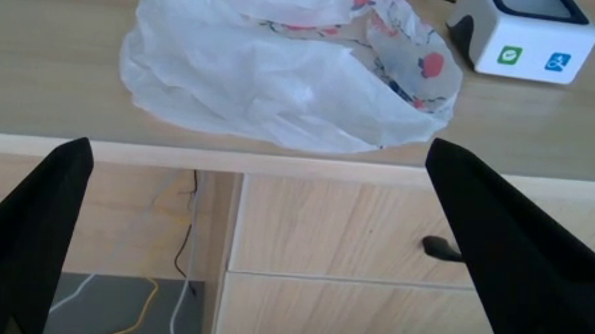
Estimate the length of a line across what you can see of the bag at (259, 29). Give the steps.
Physical span ~ 27.3 cm
Edges: (138, 6), (459, 67)
Span in pixels = sqrt((459 - 138)**2 + (67 - 6)**2) = 327 px
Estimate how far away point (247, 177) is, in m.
0.341
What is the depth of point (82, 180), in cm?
12.2
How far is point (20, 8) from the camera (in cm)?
45.5
